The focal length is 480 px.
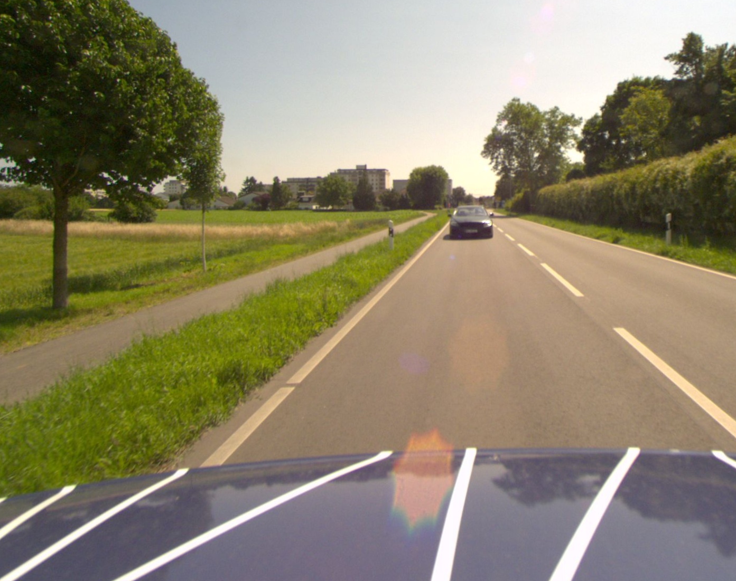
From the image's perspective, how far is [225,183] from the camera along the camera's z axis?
19.2 meters

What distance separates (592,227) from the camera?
22481mm

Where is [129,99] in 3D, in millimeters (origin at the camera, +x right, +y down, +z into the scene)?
(-5005, -4206, 11301)

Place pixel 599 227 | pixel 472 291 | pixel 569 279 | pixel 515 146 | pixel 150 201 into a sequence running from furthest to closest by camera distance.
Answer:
pixel 515 146, pixel 599 227, pixel 150 201, pixel 569 279, pixel 472 291

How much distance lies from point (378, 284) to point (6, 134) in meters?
7.95

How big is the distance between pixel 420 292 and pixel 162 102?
6.99 m

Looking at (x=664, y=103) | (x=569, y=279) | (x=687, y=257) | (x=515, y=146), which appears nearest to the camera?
(x=569, y=279)

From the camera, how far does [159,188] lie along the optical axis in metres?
13.3

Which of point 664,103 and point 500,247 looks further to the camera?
point 664,103

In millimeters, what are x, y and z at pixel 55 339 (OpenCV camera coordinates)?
(-5446, 760, 10497)

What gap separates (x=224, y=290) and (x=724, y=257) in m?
13.3

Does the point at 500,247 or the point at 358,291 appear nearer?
the point at 358,291

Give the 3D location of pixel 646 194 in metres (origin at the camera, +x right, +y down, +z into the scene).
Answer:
(11.50, -3.75, 17.55)

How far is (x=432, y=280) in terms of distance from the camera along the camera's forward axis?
10483mm

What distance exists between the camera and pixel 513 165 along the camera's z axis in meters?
59.7

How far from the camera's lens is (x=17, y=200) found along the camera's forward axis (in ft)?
265

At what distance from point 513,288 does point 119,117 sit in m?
8.81

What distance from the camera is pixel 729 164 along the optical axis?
460 inches

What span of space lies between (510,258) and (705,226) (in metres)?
6.47

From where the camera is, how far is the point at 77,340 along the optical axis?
1005cm

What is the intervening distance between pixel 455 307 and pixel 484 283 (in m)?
2.17

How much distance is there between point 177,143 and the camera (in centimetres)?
1281
